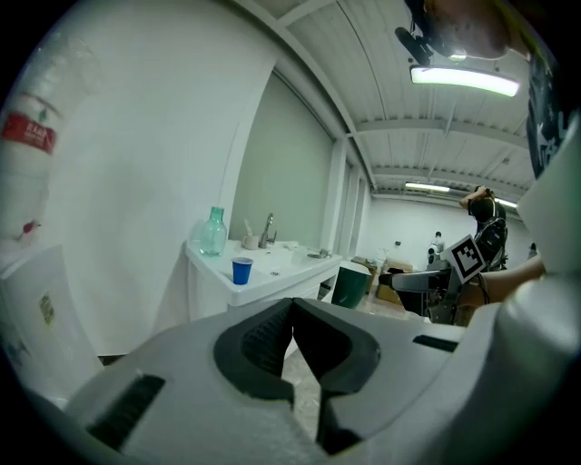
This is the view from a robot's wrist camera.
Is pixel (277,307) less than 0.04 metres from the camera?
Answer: No
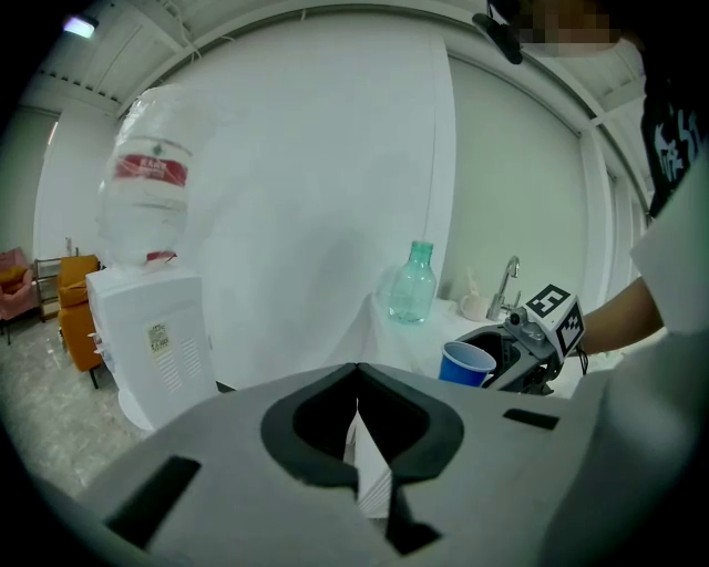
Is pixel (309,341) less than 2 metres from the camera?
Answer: Yes
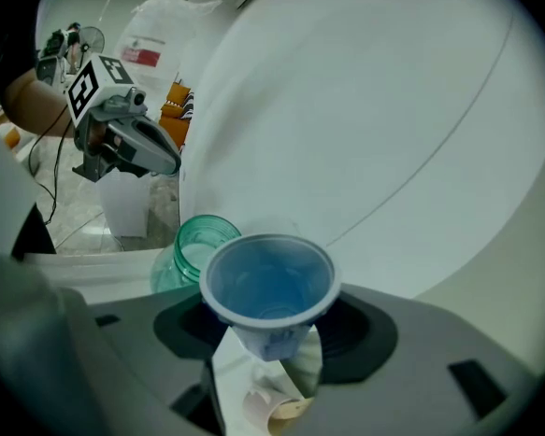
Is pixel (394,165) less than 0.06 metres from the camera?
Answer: No
